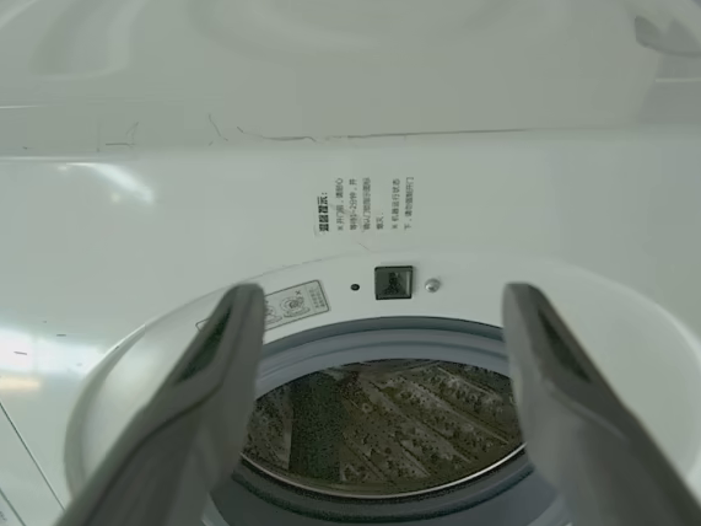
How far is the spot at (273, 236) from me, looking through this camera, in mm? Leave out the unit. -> 305
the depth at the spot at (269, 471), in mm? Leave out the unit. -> 604
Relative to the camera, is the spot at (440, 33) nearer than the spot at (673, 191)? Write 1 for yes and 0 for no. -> 0
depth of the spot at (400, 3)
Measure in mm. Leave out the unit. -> 470
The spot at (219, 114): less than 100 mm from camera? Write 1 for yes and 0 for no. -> 0
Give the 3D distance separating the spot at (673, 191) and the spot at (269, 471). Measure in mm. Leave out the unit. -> 461
